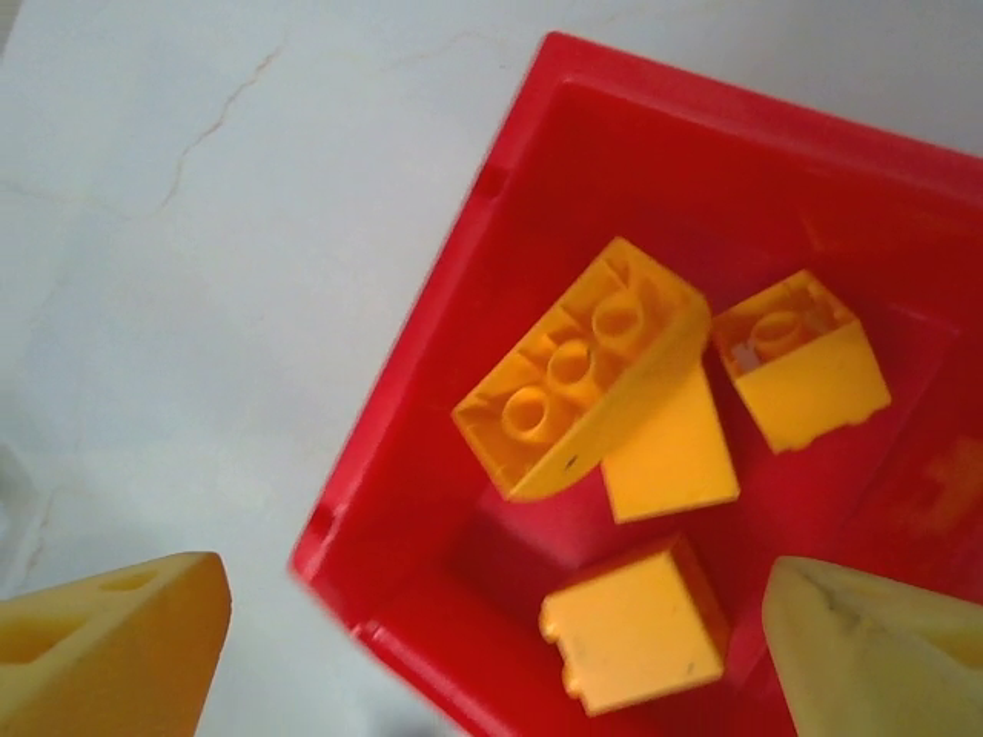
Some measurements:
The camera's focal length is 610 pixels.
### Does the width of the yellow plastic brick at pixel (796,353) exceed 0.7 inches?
Yes

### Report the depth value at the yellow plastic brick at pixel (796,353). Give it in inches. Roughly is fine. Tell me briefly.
Maybe 6 inches.

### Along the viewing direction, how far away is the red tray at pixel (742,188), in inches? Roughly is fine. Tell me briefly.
Approximately 5 inches.

